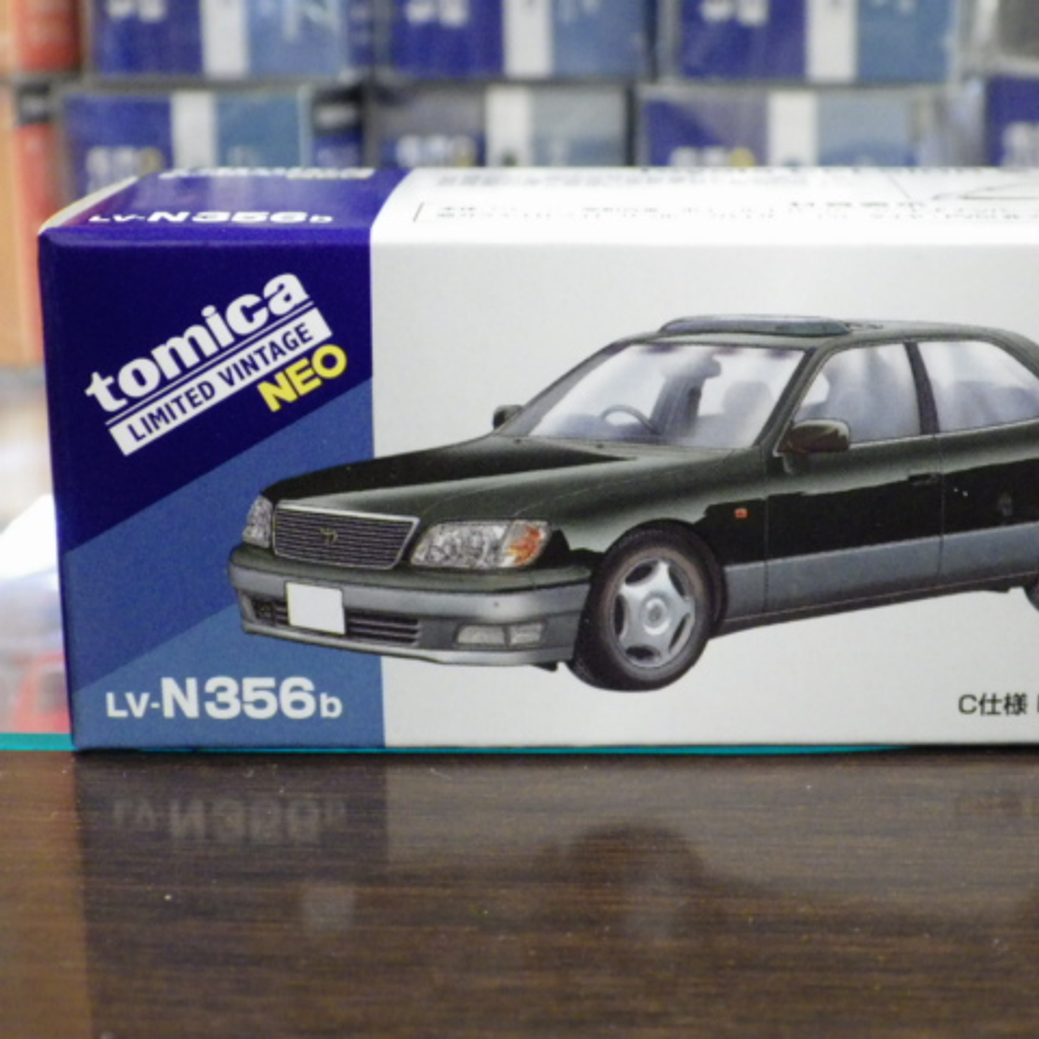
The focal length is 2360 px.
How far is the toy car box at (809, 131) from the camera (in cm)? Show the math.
Edge pixels: (638, 127), (982, 127)
Actual size ≈ 5.7 cm
Size in the image = 982 - 638 = 344 px
Depth = focal length × actual size / size in the image = 2360 × 5.7 / 344 = 39.1 cm
